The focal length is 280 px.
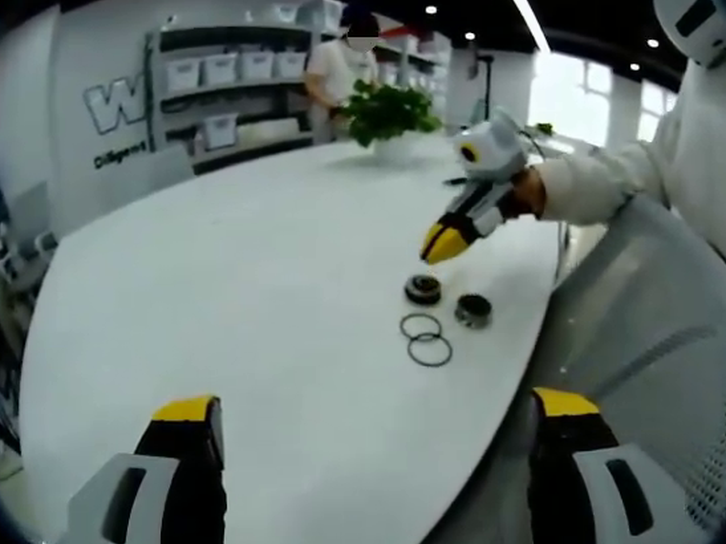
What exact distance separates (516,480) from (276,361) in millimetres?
235

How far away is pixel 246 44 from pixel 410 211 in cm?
273.0

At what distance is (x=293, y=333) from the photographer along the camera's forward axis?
0.935 ft

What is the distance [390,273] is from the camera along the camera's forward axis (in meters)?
0.38

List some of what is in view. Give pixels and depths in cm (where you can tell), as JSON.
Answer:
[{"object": "person", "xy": [345, 68], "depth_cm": 144.6}, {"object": "plant", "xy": [390, 106], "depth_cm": 76.9}, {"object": "rings", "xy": [425, 341]}]

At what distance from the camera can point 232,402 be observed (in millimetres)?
211

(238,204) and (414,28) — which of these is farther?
(414,28)

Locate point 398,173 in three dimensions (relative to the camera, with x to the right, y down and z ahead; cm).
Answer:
(10.9, -30.4, 82.8)

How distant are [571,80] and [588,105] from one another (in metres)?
0.54

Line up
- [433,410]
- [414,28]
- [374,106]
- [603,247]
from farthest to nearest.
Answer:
[414,28]
[374,106]
[603,247]
[433,410]

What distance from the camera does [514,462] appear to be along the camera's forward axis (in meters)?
0.16

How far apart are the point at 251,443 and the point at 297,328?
136 millimetres

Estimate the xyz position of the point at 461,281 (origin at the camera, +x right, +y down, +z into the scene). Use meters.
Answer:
(0.130, 0.013, 0.359)

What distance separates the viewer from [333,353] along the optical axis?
0.26 metres

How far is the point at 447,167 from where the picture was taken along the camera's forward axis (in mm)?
920

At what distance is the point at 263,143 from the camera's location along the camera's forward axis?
2.24m

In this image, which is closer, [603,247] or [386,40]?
[603,247]

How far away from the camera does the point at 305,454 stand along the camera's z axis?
17.8cm
